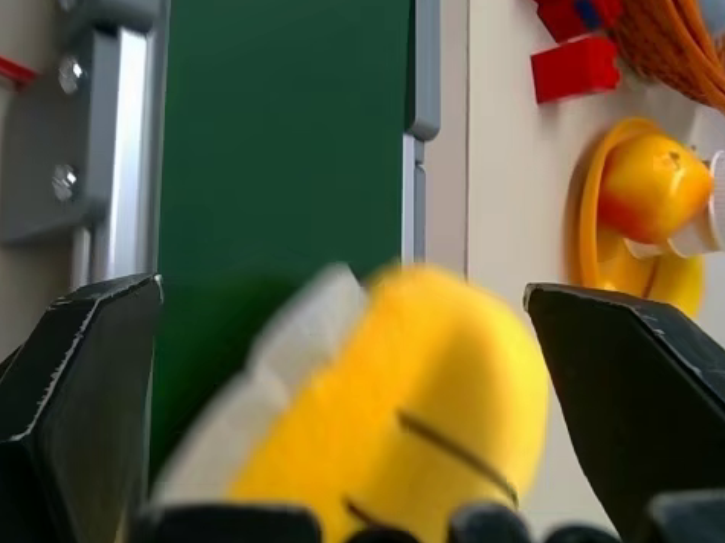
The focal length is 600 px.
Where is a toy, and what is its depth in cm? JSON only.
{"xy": [577, 67], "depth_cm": 34.2}
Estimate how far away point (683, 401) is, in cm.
6.6
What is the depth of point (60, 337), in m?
0.069
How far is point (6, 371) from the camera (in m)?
0.065
